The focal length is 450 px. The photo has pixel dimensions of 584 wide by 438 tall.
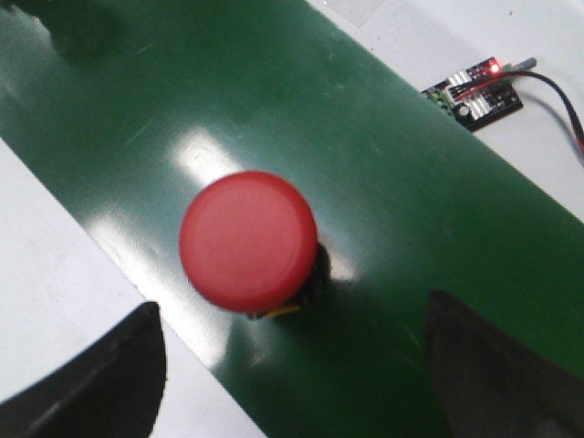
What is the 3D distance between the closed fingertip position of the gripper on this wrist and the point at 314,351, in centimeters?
7.5

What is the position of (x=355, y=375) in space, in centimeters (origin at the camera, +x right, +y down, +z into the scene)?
(2.7, 6.7, 18.2)

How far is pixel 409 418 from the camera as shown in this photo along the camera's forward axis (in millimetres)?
177

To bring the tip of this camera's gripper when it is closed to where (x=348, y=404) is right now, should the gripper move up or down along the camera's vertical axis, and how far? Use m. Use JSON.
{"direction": "down", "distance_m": 0.046}

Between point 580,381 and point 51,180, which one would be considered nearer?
point 580,381

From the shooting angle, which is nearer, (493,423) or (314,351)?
(493,423)

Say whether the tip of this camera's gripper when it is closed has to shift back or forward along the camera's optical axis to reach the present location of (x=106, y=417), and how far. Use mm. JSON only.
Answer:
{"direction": "back", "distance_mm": 35}

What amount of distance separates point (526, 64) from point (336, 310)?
191mm

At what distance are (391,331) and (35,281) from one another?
8.83 inches

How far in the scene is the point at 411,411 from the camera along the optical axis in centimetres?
17.7

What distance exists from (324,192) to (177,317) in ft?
0.28

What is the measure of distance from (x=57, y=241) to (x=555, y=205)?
27.7 cm

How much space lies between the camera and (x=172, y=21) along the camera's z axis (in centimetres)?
22.8

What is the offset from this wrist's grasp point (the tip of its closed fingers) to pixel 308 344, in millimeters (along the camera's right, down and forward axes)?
(5, 24, 70)

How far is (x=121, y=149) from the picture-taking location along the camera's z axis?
217mm

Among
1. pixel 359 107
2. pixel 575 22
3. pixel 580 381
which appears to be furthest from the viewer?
pixel 575 22

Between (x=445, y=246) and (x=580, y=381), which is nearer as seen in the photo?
(x=580, y=381)

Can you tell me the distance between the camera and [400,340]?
182 mm

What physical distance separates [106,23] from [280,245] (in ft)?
0.60

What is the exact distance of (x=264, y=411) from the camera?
183 millimetres

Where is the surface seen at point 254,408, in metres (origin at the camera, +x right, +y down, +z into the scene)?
(-0.014, 0.081, 0.184)

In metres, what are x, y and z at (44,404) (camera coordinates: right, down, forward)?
(-0.038, 0.031, 0.071)

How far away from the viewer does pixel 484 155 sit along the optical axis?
0.631ft

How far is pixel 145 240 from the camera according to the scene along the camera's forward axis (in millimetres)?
203

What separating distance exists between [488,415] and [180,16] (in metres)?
0.22

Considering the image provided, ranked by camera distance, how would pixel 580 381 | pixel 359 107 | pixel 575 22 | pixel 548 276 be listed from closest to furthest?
1. pixel 580 381
2. pixel 548 276
3. pixel 359 107
4. pixel 575 22

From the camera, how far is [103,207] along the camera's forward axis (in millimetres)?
209
